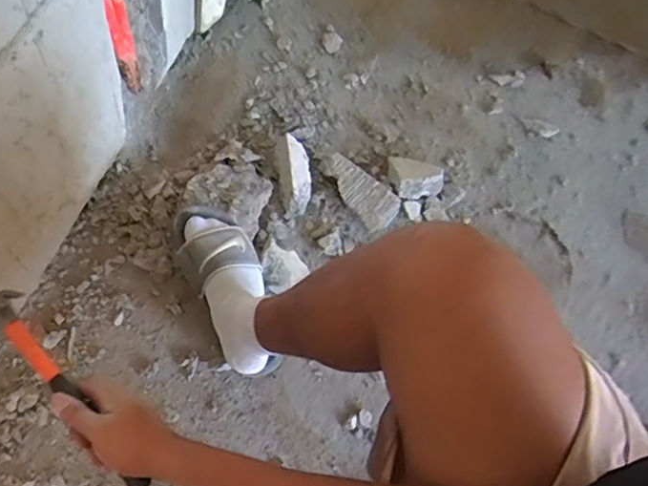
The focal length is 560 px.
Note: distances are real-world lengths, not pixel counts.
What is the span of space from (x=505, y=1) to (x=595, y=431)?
3.218 ft

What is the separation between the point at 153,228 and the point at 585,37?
0.870m

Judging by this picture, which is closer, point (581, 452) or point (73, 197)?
point (581, 452)

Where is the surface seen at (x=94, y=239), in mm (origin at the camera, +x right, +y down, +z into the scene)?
(-360, -7, 829)

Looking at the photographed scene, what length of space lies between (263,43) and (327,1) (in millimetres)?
170

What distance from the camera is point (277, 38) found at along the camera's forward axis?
3.472 feet

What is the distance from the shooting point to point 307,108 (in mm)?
1002

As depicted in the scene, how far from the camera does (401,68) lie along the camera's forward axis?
1.081m

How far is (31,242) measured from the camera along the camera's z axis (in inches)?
27.97

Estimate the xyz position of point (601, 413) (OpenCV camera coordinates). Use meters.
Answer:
(0.170, 0.110, 0.399)

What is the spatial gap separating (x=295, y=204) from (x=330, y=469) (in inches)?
15.54

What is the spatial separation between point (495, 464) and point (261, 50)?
844 millimetres

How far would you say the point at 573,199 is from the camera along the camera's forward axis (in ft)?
3.344

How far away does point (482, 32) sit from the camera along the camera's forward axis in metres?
1.158

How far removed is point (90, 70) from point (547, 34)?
2.817ft

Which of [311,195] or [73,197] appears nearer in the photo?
[73,197]

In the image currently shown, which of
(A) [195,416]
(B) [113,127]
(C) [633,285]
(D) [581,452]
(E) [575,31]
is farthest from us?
(E) [575,31]

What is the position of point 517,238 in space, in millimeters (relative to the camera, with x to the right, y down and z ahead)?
(296, -5, 995)

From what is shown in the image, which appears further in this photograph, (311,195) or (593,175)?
(593,175)

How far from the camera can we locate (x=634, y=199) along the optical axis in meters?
1.038

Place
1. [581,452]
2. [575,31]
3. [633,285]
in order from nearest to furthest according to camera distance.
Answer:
[581,452] < [633,285] < [575,31]

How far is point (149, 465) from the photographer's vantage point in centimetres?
43.9

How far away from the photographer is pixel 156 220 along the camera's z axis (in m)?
0.850
